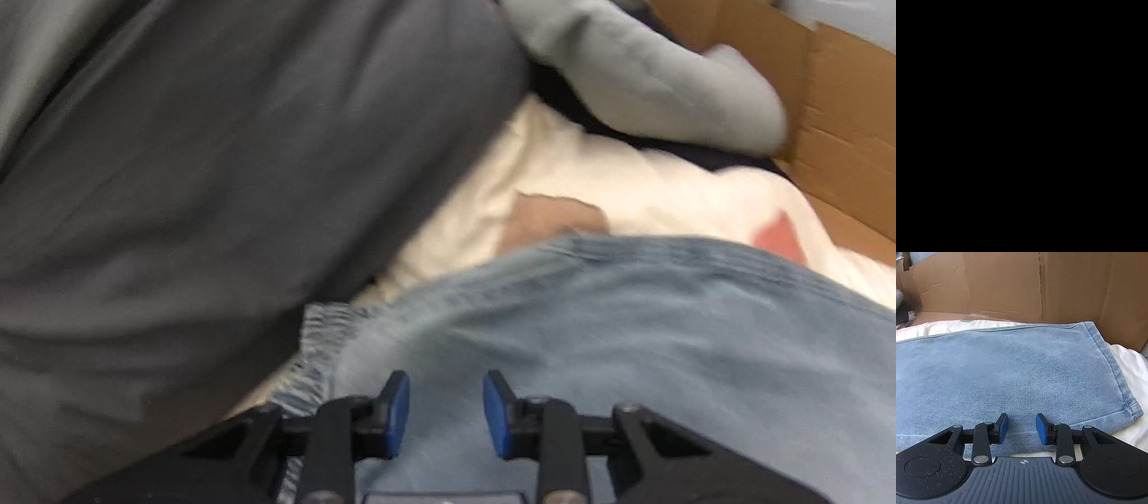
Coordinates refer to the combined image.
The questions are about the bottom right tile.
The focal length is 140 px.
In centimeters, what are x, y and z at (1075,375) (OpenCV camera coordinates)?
(7.2, -0.4, 18.3)

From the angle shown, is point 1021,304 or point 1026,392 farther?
point 1021,304

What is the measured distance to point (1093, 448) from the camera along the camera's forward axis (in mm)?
59

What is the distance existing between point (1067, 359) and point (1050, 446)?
0.124m

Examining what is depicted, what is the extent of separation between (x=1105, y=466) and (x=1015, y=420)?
0.119 m

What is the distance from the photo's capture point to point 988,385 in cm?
18.4

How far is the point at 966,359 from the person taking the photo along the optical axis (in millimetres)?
215

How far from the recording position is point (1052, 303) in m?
0.250

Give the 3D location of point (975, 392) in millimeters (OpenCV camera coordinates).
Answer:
(-60, 19, 178)

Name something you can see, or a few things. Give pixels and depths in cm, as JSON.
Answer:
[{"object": "pale blue jeans", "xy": [995, 376], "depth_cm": 19.3}, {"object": "cream-white cover", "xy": [1139, 372], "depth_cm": 18.1}]

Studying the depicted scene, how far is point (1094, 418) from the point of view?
5.78 inches

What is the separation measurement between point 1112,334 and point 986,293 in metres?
0.298

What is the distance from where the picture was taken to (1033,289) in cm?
24.3

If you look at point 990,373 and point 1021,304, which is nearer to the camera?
point 990,373

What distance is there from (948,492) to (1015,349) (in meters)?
0.208

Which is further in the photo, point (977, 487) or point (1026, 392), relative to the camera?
point (1026, 392)

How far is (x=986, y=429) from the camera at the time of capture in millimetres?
85

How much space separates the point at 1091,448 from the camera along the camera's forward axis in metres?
0.061
